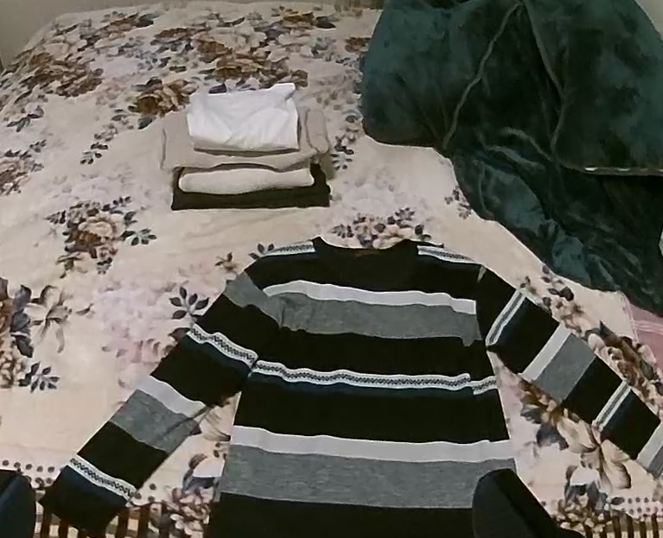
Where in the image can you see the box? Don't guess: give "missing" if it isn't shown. missing
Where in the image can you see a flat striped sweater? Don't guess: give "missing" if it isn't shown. (356, 412)
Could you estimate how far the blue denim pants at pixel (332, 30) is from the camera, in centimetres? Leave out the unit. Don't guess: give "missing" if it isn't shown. missing
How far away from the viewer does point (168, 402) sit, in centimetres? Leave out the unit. 71.7
